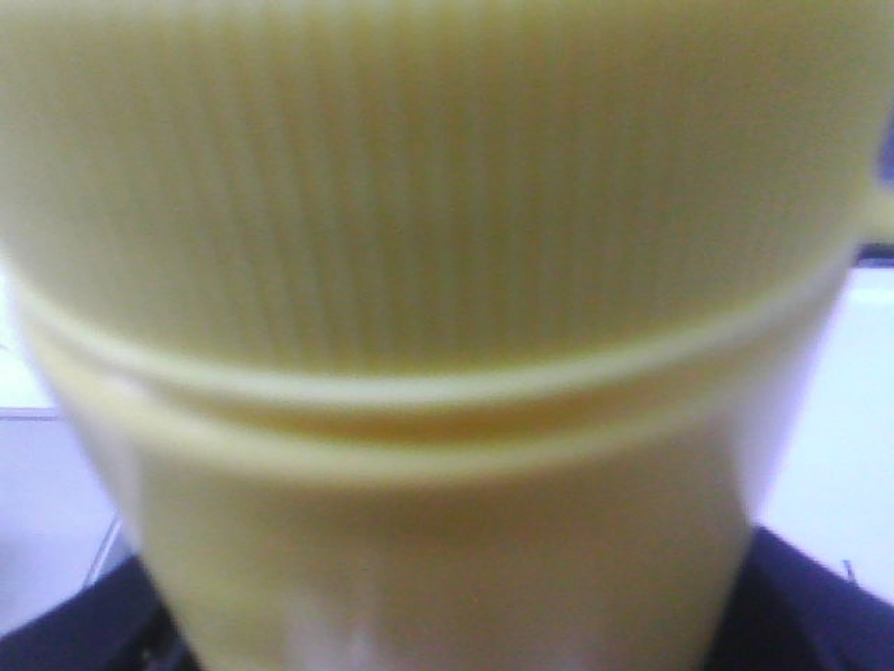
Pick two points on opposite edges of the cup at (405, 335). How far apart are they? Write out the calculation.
Real span ≈ 9.9 cm
Opposite edges: (27, 335), (816, 335)
Span in pixels = 816 - 27 = 789 px
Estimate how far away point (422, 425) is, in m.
0.063
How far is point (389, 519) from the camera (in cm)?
6.4
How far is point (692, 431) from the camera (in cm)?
7.3
